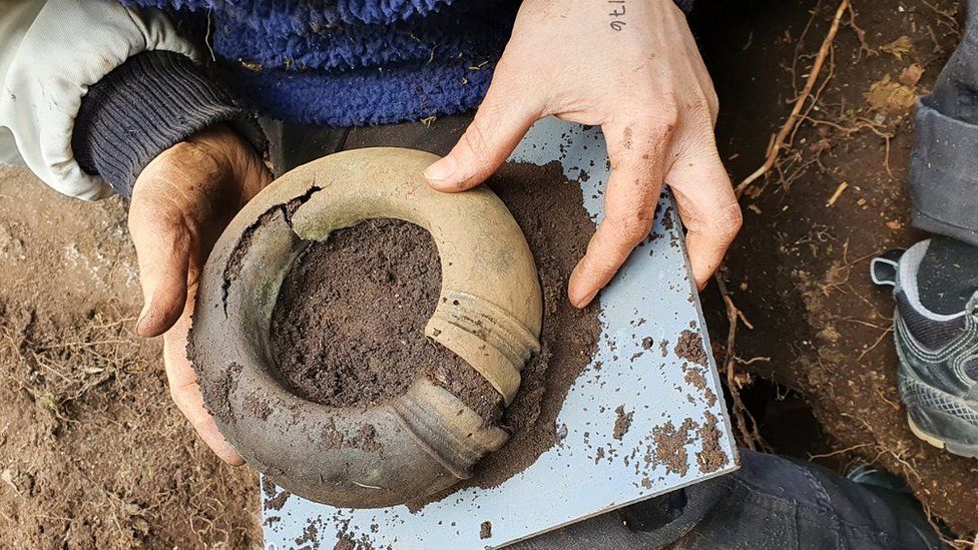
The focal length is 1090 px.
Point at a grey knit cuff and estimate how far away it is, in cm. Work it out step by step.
Pixel: (149, 115)
Edge pixels: (71, 143), (223, 91)
Span in pixels = sqrt((223 - 71)**2 + (143 - 91)**2) = 161 px
Real span ~ 7.8 cm
Depth = focal length * real span / span in pixels = 1090 * 7.8 / 161 = 52.8 cm
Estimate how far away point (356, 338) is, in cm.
46.9
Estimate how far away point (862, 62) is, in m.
0.668
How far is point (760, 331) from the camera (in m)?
0.712
